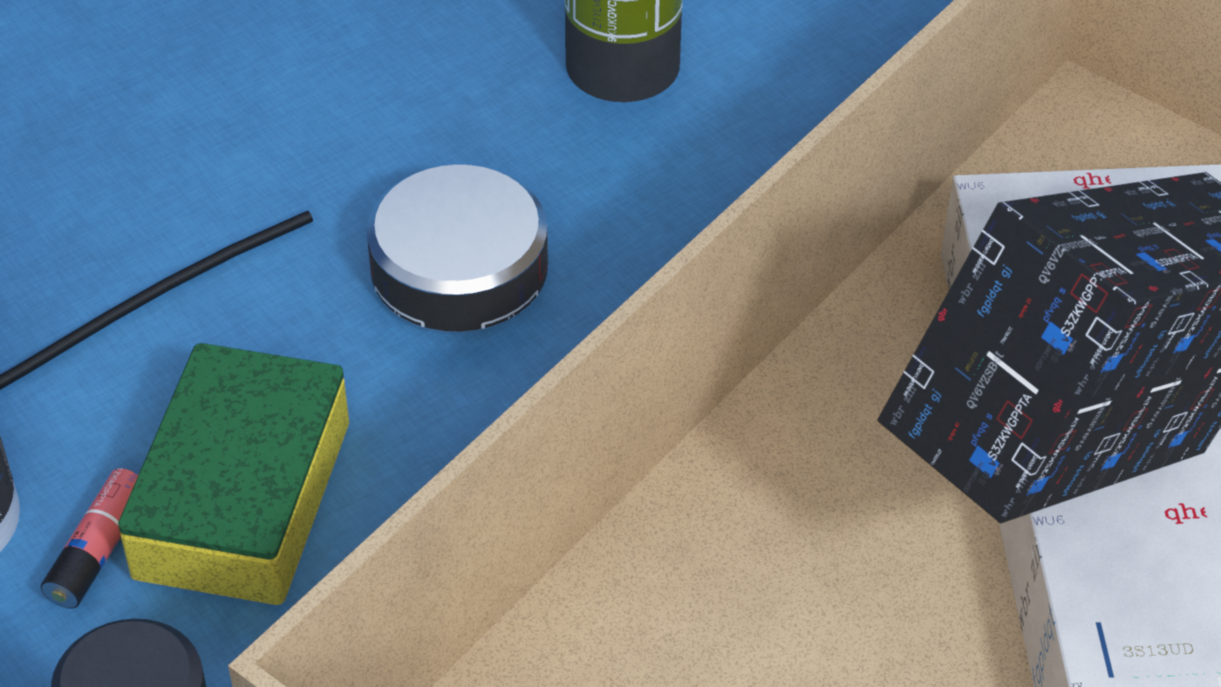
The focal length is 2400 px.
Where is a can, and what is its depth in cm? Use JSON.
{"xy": [458, 248], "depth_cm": 111.7}
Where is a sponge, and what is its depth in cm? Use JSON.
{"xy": [235, 473], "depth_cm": 102.2}
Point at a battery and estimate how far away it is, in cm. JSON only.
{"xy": [89, 543], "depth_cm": 102.4}
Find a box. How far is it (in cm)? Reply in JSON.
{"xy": [1073, 346], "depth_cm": 85.4}
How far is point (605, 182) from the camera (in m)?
1.196
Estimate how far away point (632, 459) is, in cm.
104.8
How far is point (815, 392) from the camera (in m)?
1.101
